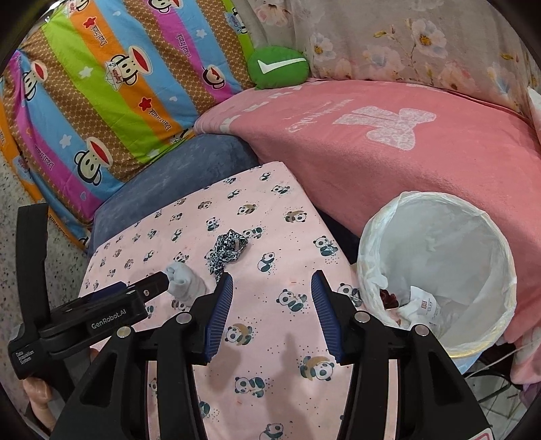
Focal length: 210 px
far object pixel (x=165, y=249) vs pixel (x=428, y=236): Pixel (x=165, y=249)
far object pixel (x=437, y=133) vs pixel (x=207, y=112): Pixel (x=207, y=112)
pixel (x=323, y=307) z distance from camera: 10 cm
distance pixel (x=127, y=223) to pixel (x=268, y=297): 57 cm
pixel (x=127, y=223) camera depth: 57 cm
